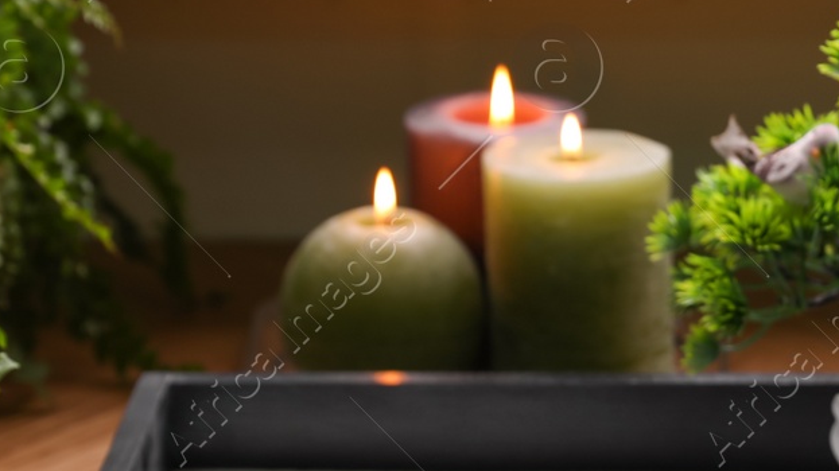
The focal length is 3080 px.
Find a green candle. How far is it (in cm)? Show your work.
Location: (578, 253)
Edge pixels: (564, 117), (589, 372)
Apparent span = √((589 − 564)² + (372 − 117)²) = 256 px
True span ≈ 9.3 cm
Depth = focal length × true span ÷ apparent span = 3080 × 9.3 ÷ 256 = 111.9 cm
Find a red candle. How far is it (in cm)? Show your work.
Location: (463, 147)
Edge pixels: (428, 211), (504, 65)
Apparent span = √((504 − 428)² + (211 − 65)²) = 165 px
True span ≈ 6.3 cm
Depth = focal length × true span ÷ apparent span = 3080 × 6.3 ÷ 165 = 117.6 cm
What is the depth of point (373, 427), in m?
1.061
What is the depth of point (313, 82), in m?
1.356
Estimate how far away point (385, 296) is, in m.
1.112
